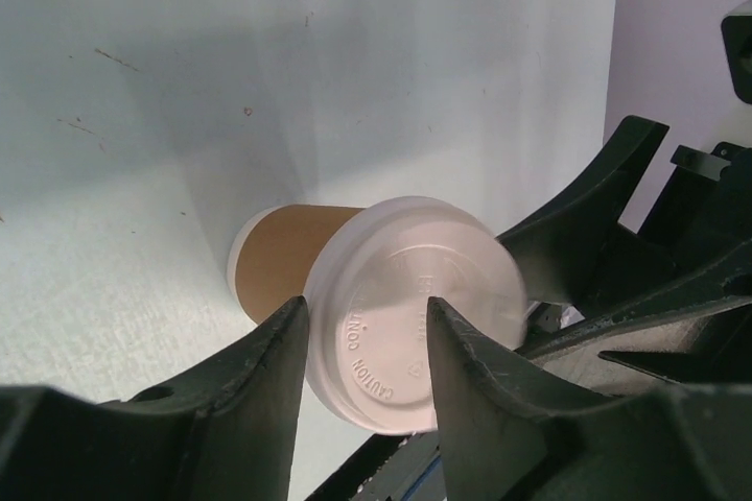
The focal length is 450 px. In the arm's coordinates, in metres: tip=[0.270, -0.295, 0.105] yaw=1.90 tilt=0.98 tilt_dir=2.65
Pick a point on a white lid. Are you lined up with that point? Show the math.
White lid: at (413, 251)
Spot straight below the gripper: (366, 305)
Gap right in the image ≈ 0.014 m
Gap up in the image ≈ 0.017 m
Image right, in the arm's axes = (cos(yaw), sin(yaw)) = (cos(1.90), sin(1.90)) = (-0.323, 0.946)
Image up, in the arm's axes = (-sin(yaw), cos(yaw)) = (-0.946, -0.323)
Move = gap right * image right + gap up * image up = 0.014 * (-0.323, 0.946) + 0.017 * (-0.946, -0.323) = (-0.021, 0.008) m
Target = tip + move = (0.270, -0.295) + (-0.021, 0.008) = (0.249, -0.287) m
Length of the move = sqrt((-0.021)^2 + 0.008^2) = 0.022 m
Lined up (within 0.02 m)? 0.022 >= 0.02, so no
